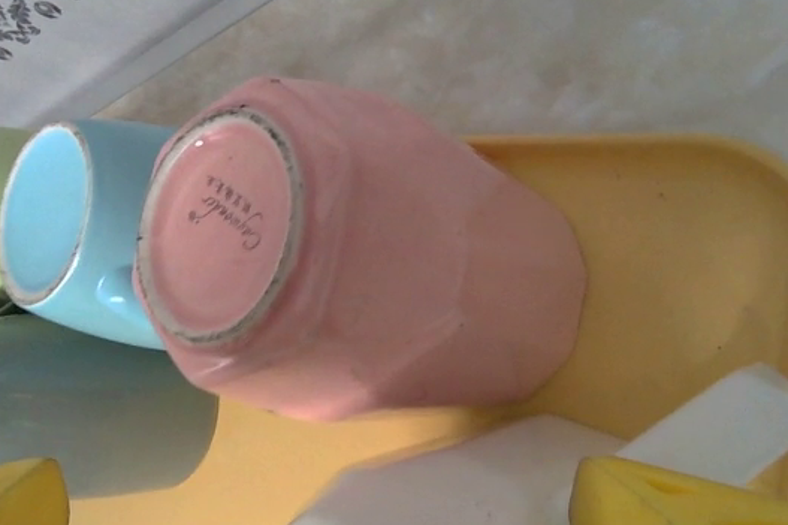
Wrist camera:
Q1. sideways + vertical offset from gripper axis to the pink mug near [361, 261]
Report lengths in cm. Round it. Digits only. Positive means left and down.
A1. -1, -3

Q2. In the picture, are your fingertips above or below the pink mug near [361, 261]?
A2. below

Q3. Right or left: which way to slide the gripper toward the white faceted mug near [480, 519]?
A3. right

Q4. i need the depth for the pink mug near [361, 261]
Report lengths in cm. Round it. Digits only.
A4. 10

